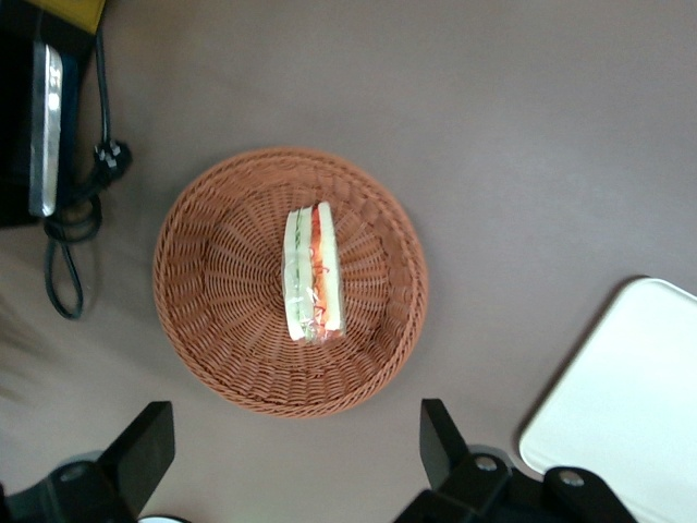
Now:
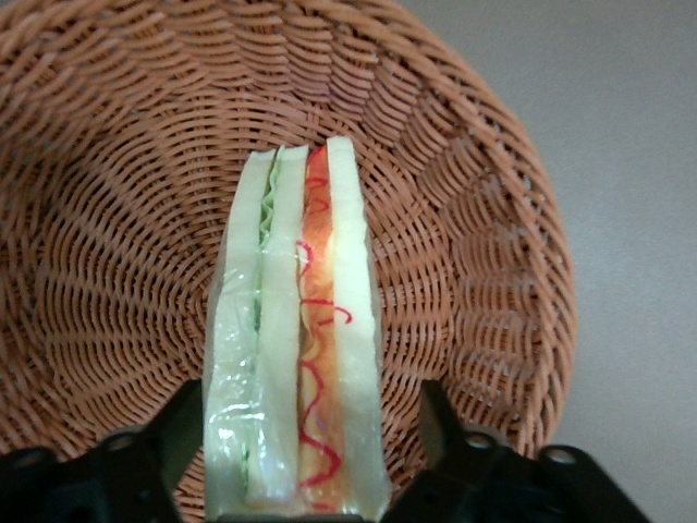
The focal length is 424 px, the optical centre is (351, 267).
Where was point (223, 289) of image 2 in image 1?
[285, 266]
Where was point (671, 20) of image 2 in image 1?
[469, 125]
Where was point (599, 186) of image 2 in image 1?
[450, 203]
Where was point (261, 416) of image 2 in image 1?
[303, 304]
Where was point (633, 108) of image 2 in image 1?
[460, 165]
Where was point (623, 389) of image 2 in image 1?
[479, 298]
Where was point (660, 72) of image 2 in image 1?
[469, 148]
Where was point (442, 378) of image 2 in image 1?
[386, 300]
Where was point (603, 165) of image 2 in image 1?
[450, 193]
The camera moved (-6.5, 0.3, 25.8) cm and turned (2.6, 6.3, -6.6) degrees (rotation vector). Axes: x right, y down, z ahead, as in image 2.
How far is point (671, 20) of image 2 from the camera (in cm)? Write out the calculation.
In image 1: (469, 125)
Lens distortion: small
Without the rotation = (469, 125) rotated by (-2.6, -6.3, 6.6) degrees = (433, 161)
Shift in x = 433 − 671 = -238 px
Pixels from centre = 433 − 351 = 82 px
Depth = (focal length × move right − pixels from centre × move ahead) / shift = (424 × (-6.5) − 82 × 25.8) / (-238) = (-2756 − 2115.6) / (-238) = -4871.6 / (-238) = 20.5 cm
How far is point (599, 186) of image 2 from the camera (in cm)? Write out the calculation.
In image 1: (450, 203)
Lens distortion: small
Without the rotation = (450, 203) rotated by (-2.6, -6.3, 6.6) degrees = (407, 232)
Shift in x = 407 − 599 = -192 px
Pixels from centre = 407 − 351 = 56 px
Depth = (focal length × move right − pixels from centre × move ahead) / shift = (424 × (-6.5) − 56 × 25.8) / (-192) = (-2756 − 1444.8) / (-192) = -4200.8 / (-192) = 21.9 cm
